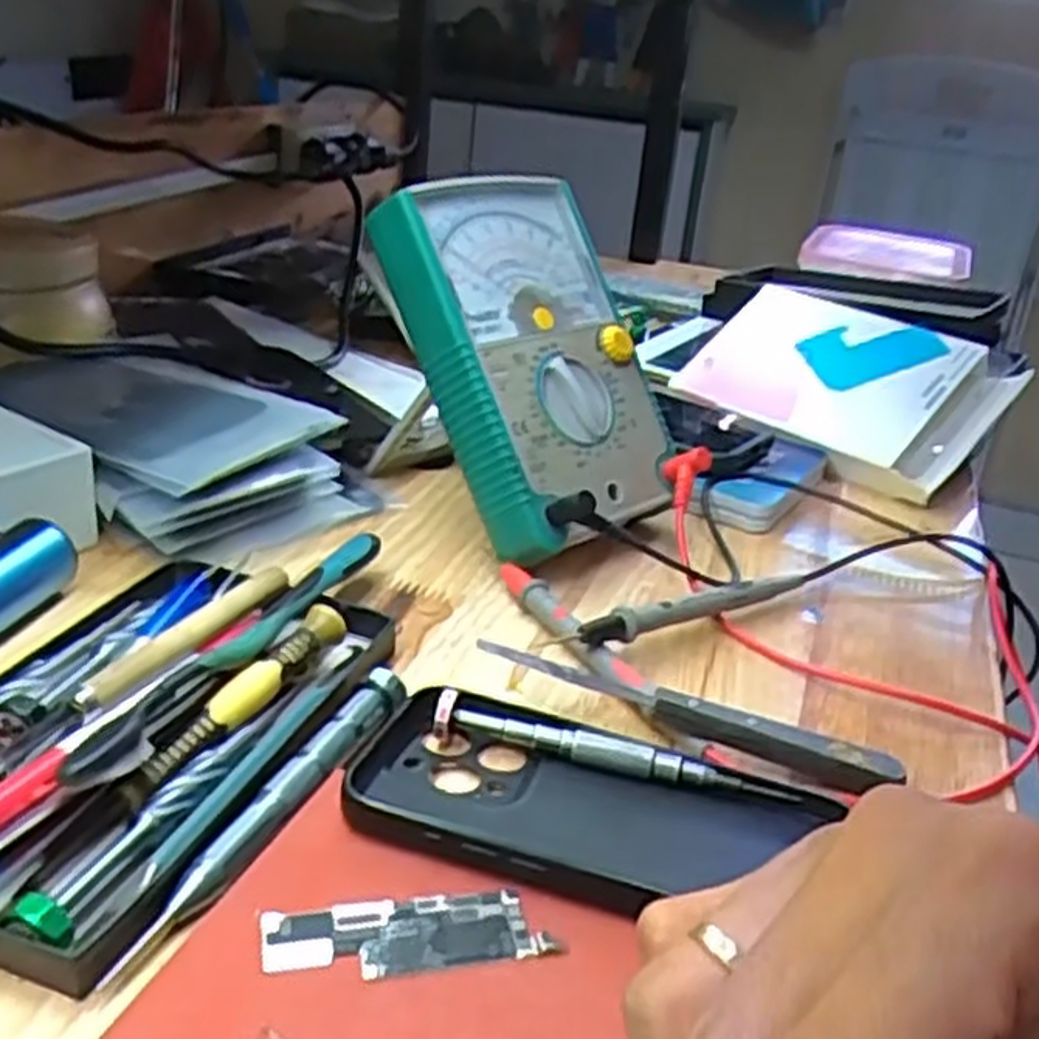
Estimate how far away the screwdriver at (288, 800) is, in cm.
31.4
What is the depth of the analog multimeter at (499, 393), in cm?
47.3
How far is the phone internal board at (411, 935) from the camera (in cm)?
27.1
